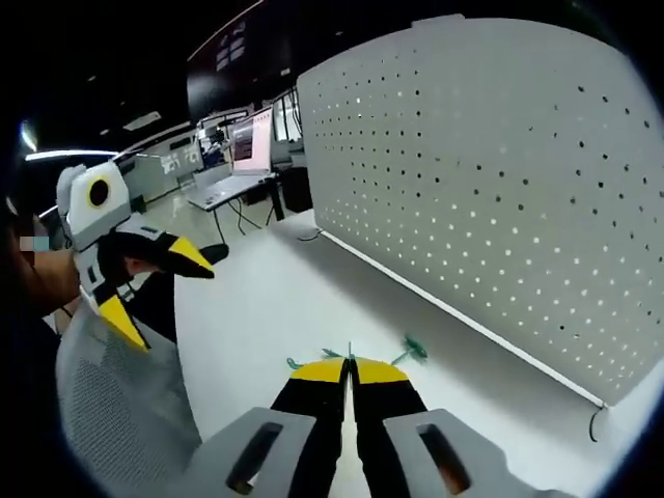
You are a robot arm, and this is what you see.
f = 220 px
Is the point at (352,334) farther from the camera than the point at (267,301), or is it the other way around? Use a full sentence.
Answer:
From the camera's viewpoint, the farther of the point at (352,334) and the point at (267,301) is the point at (267,301).
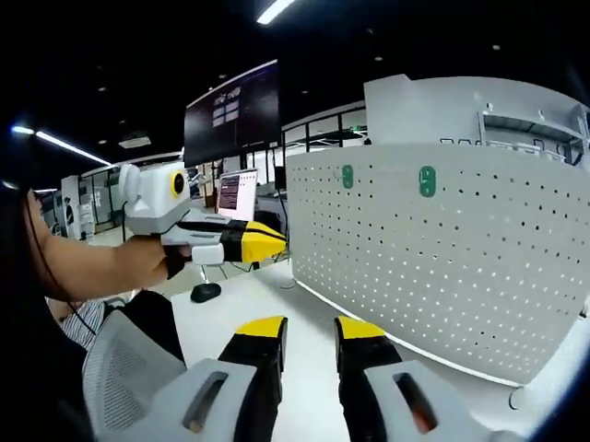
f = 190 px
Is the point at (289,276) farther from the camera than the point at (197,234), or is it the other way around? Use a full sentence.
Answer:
From the camera's viewpoint, the farther of the point at (289,276) and the point at (197,234) is the point at (289,276).
